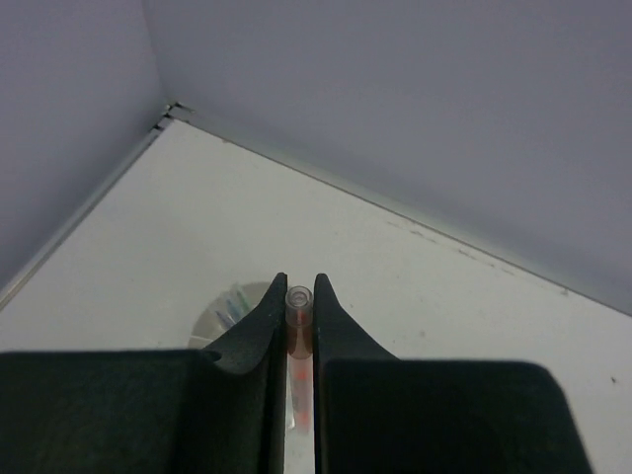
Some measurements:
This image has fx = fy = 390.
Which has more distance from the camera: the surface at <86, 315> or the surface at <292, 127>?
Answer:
the surface at <292, 127>
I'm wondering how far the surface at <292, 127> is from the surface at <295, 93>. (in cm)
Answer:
6.4 cm
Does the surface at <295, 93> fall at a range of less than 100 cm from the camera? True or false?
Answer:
true
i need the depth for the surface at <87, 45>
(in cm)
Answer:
45.7 cm
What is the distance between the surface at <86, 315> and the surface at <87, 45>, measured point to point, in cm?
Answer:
32.2 cm
